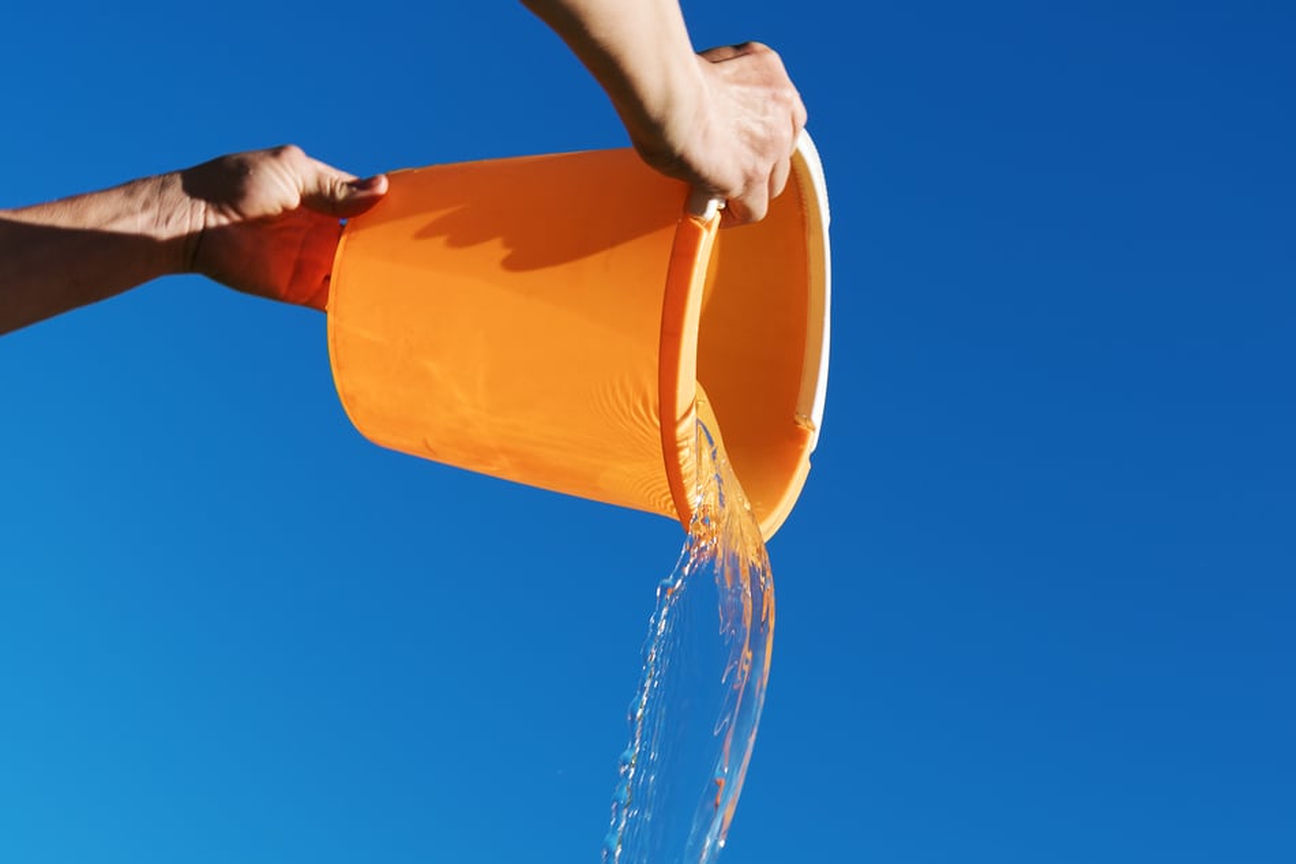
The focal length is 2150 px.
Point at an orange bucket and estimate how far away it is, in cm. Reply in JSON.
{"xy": [586, 329], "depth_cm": 133.1}
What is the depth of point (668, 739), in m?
1.56
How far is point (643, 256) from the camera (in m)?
1.32
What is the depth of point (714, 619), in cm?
152.8
